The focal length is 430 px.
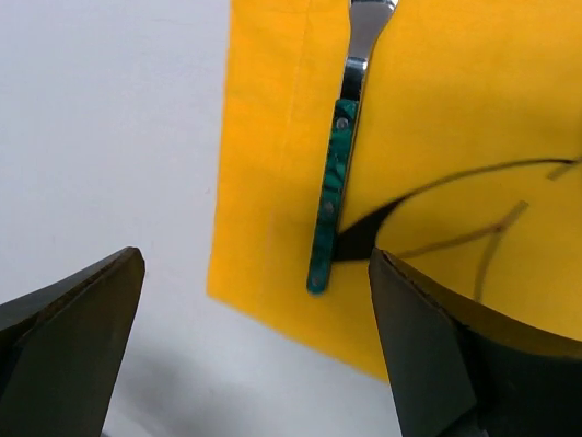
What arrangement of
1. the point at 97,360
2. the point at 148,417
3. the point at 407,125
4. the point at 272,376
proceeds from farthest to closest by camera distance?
the point at 148,417
the point at 272,376
the point at 407,125
the point at 97,360

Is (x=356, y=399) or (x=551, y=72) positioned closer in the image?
(x=551, y=72)

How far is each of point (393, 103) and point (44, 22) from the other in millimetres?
279

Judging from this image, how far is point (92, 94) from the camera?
31.3 centimetres

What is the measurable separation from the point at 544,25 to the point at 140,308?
32.8cm

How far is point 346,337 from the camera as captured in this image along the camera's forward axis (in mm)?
265

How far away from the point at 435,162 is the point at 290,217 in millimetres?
89

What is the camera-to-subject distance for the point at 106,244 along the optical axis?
351 millimetres

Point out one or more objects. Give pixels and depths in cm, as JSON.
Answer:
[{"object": "fork", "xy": [345, 129], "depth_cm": 22.3}]

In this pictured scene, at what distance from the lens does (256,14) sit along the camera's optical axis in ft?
0.770

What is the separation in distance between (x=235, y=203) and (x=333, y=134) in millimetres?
83

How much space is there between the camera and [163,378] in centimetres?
36.4

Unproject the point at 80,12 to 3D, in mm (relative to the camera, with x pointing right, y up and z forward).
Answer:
(-152, 148, 297)

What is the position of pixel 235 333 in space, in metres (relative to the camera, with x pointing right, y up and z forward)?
(-0.040, -0.083, 0.310)

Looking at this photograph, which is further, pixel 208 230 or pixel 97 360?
pixel 208 230

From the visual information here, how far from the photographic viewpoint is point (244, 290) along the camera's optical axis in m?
0.293

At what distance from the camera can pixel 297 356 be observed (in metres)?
0.289

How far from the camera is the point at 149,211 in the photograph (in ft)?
1.041
